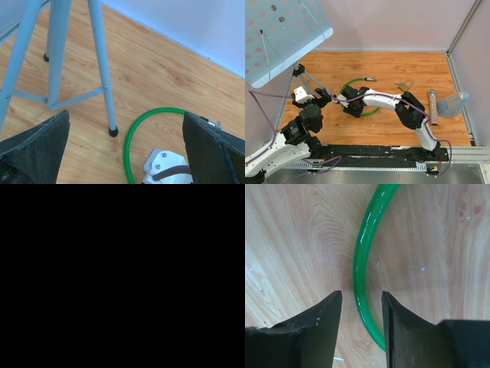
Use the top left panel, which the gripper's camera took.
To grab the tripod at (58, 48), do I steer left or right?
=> Easy: left.
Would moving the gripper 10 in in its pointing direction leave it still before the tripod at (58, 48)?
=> No.
